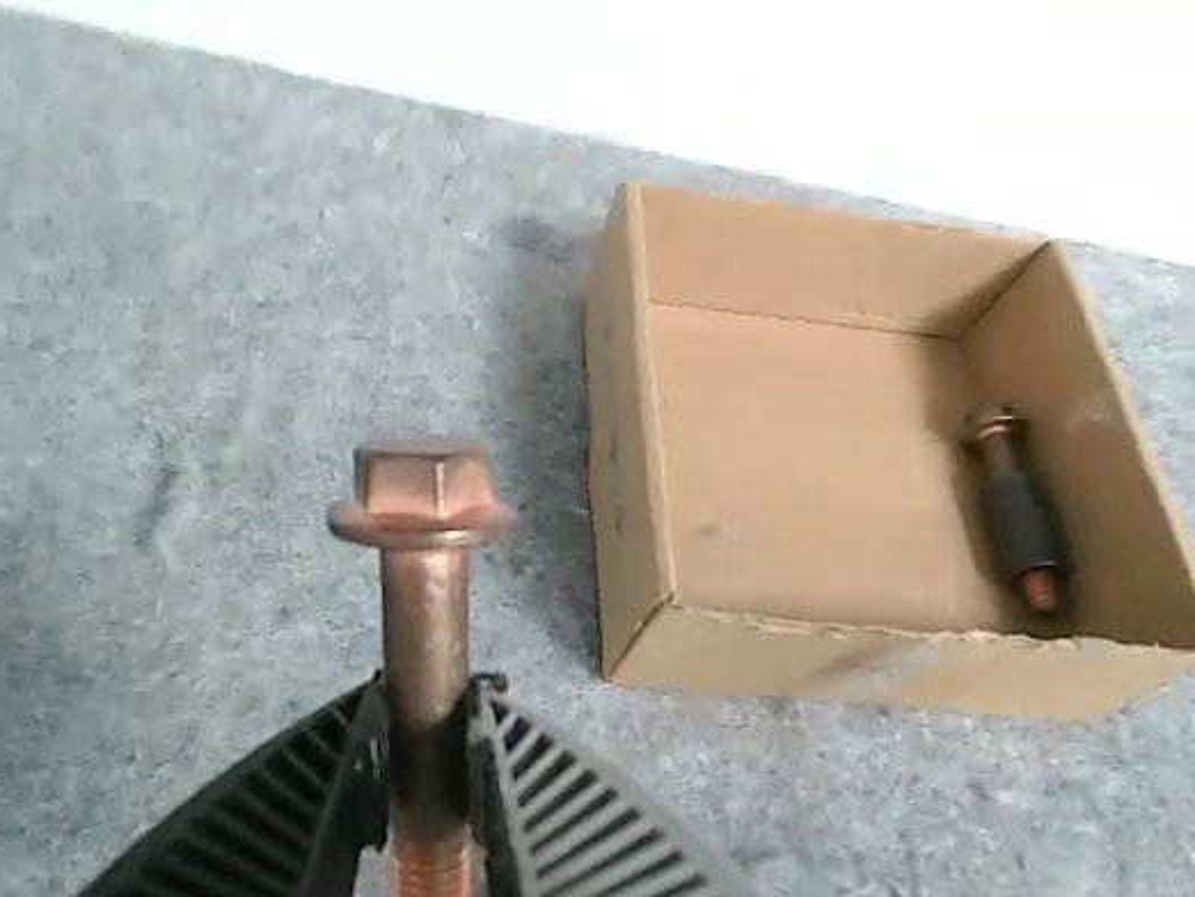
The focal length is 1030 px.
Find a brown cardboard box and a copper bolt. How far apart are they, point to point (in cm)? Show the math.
Brown cardboard box: at (790, 360), depth ≈ 35.6 cm
Copper bolt: at (424, 504), depth ≈ 11.0 cm
Offset in the image plane ≈ 13.1 cm
Depth offset = 35.6 - 11.0 = 24.6 cm
Total distance = √(offset in the image plane² + depth offset²) = √(13.1² + 24.6²) = 27.9 cm
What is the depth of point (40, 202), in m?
0.349
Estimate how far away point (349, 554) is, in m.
0.295
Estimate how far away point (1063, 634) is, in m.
0.309
